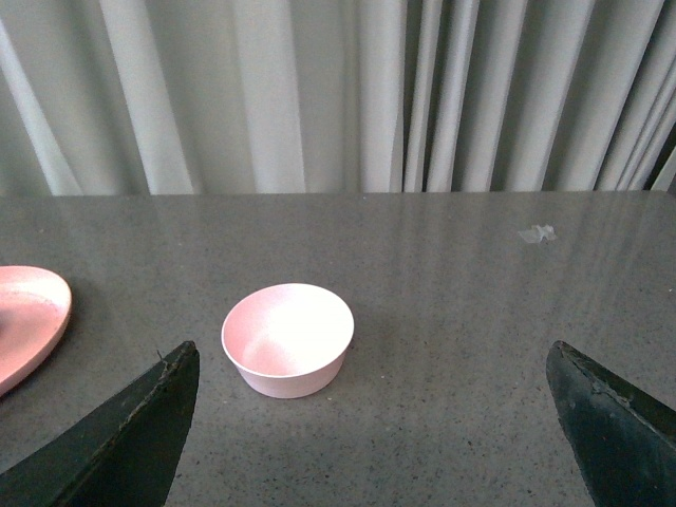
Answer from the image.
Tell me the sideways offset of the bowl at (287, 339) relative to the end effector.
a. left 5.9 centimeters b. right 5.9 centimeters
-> a
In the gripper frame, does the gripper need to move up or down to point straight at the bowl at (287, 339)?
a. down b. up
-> a
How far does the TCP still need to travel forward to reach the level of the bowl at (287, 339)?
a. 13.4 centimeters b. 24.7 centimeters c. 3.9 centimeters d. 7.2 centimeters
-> b
